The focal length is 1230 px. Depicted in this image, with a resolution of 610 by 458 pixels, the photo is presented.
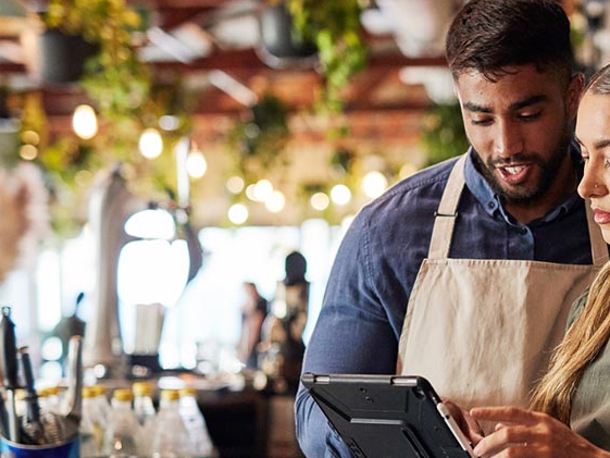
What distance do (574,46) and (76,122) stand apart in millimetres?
3763

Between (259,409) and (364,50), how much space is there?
315cm

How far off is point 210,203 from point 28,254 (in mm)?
7858

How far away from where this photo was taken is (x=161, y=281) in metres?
4.59

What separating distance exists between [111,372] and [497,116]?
95.0 inches

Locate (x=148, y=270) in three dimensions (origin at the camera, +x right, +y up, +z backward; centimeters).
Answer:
(-57, -15, -453)

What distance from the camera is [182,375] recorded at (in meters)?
5.25

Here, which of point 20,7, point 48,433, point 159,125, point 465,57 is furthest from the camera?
point 159,125

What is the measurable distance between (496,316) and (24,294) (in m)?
16.1

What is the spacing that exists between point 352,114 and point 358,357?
13.7 metres

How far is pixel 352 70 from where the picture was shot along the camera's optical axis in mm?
7049

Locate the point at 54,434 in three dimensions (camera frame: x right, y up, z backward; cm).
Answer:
(-48, -39, -238)

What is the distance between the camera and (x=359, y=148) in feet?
54.8

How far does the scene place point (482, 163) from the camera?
2.13 meters

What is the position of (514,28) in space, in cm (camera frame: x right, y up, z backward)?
(34, 32, -198)

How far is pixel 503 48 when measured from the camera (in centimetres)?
196

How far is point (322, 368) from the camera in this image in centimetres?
214

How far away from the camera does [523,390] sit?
205cm

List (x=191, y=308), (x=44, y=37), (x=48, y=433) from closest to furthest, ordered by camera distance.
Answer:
(x=48, y=433), (x=44, y=37), (x=191, y=308)

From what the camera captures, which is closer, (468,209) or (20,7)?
(468,209)

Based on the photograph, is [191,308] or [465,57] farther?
[191,308]

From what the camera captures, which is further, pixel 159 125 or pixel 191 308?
pixel 191 308

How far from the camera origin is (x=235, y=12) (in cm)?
1343
